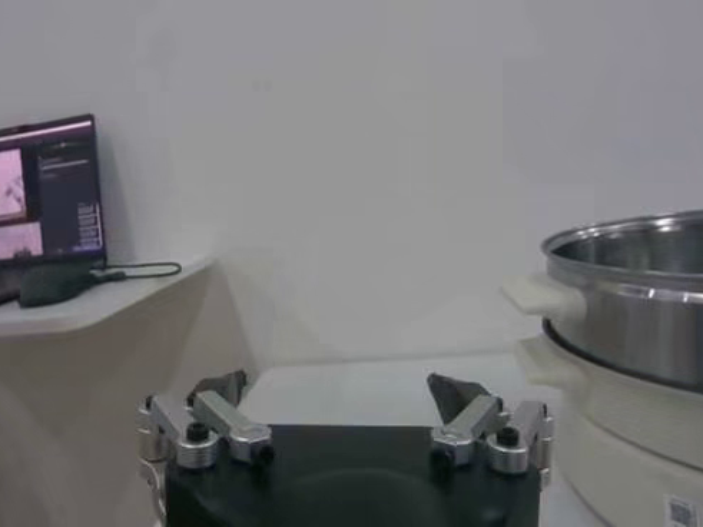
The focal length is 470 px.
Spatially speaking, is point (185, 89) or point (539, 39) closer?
point (539, 39)

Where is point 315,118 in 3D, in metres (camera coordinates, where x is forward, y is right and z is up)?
(0.757, -0.059, 0.233)

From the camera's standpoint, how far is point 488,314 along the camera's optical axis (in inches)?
29.75

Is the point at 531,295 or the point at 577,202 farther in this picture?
the point at 577,202

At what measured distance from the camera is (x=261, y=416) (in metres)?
0.64

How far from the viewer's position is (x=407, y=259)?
0.76 meters

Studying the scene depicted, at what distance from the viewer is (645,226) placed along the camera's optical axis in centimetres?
51.3

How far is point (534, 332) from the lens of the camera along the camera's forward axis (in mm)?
748

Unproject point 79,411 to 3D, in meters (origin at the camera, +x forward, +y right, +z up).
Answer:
(0.893, -0.540, -0.294)

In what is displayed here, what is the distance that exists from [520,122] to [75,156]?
0.74 m

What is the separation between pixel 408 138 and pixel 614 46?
307 mm

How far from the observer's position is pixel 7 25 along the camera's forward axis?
2.682 ft

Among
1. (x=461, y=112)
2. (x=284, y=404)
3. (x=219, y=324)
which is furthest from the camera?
(x=219, y=324)

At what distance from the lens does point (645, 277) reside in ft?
1.03

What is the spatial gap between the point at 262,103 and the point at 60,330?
0.47m

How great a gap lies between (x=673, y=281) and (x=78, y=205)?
857 mm

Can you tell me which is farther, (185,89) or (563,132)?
(185,89)

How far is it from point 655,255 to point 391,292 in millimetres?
371

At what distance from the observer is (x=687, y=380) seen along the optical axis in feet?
1.00

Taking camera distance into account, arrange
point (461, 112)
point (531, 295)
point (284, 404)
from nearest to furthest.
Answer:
point (531, 295) → point (284, 404) → point (461, 112)

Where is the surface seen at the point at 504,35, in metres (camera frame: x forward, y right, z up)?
(0.700, 0.222, 0.333)

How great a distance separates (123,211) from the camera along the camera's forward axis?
82.8cm

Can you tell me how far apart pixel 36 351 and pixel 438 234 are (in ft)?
2.65
